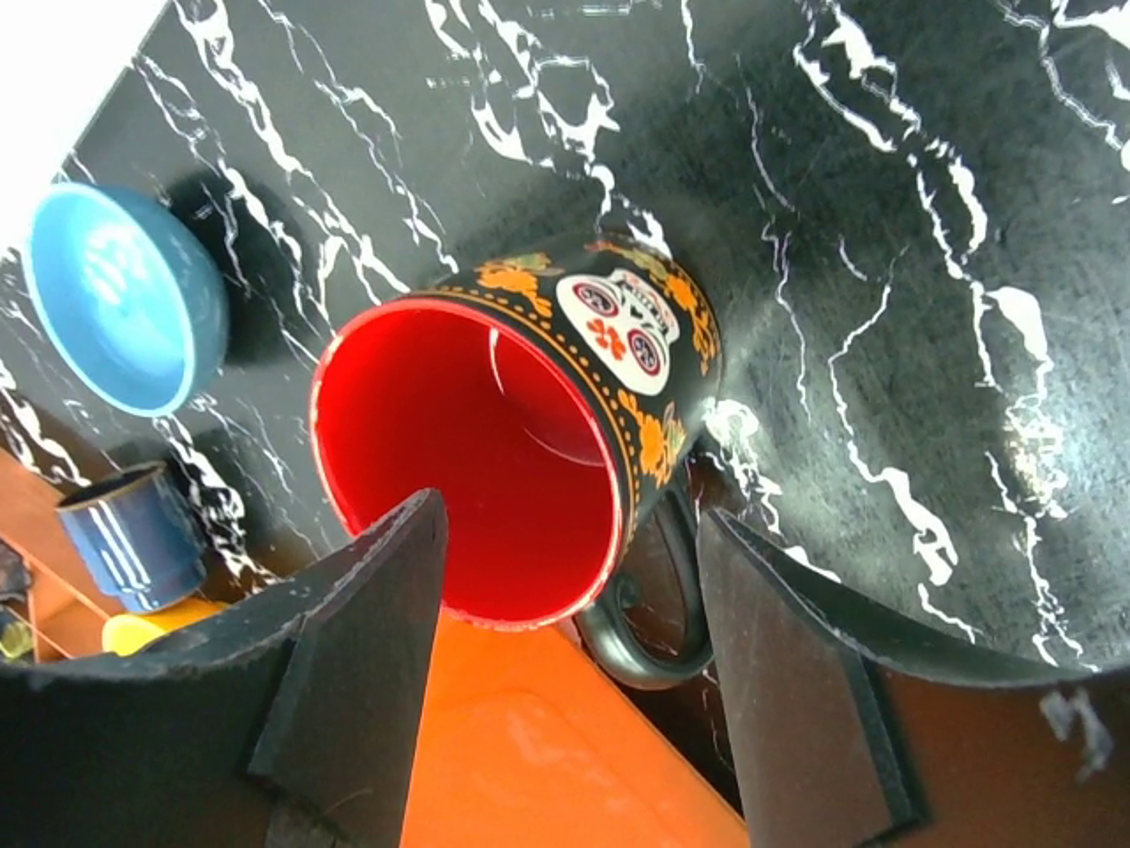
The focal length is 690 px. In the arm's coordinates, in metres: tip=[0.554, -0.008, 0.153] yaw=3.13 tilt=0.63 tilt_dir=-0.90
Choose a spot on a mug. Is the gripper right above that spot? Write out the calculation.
Mug: pixel (495, 460)
Spot straight below the gripper: (626, 453)
Offset right in the image ≈ -0.076 m
Offset up in the image ≈ -0.040 m
Image right, in the arm's axes = (cos(yaw), sin(yaw)) = (cos(3.13), sin(3.13)) = (-1.000, 0.012)
Image up, in the arm's axes = (-sin(yaw), cos(yaw)) = (-0.012, -1.000)
Move = offset right × image right + offset up × image up = -0.076 × (-1.000, 0.012) + (-0.040) × (-0.012, -1.000) = (0.076, 0.039) m
Goal = tip + move = (0.554, -0.008) + (0.076, 0.039) = (0.630, 0.031) m
Length of the move = √(0.076² + 0.039²) = 0.085 m
Lined up (within 0.02 m)? 0.085 ≥ 0.02, so no
